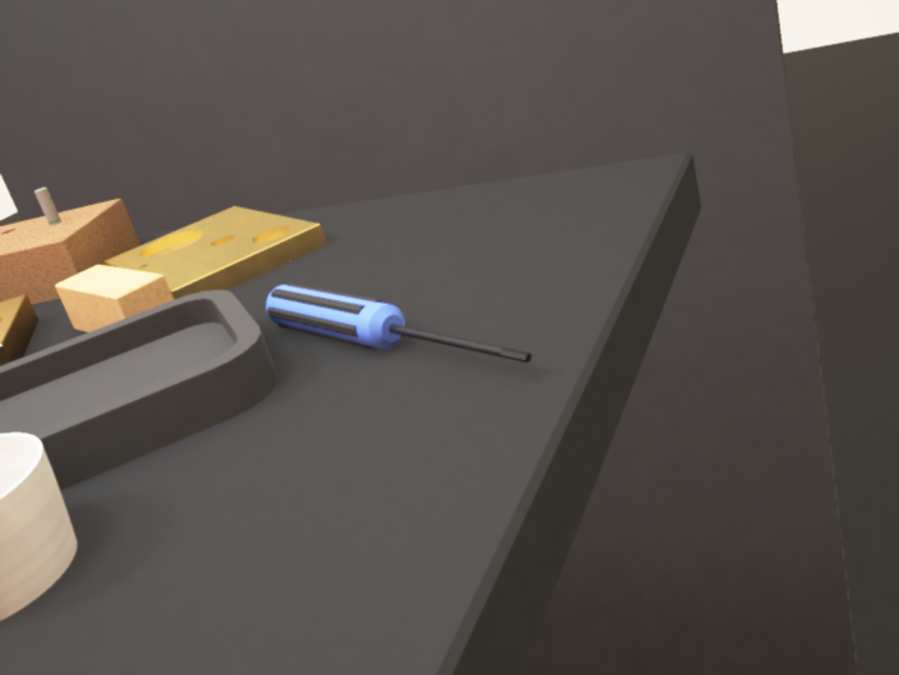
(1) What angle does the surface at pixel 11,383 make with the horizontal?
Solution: around 90 degrees
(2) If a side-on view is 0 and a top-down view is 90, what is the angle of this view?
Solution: around 23 degrees
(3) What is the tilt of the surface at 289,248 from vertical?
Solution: around 0 degrees
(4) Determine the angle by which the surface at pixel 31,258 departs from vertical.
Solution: around 0 degrees
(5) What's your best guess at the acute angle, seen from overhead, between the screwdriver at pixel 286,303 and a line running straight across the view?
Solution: around 47 degrees
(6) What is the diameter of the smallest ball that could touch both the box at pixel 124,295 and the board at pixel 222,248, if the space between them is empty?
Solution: around 7 millimetres
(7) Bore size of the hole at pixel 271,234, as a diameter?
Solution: around 19 millimetres
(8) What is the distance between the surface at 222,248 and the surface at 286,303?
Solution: around 119 millimetres
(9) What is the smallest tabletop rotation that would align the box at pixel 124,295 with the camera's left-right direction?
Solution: around 44 degrees
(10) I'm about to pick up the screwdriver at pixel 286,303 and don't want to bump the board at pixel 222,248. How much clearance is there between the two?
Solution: around 69 millimetres
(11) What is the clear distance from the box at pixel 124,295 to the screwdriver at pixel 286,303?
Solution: around 58 millimetres
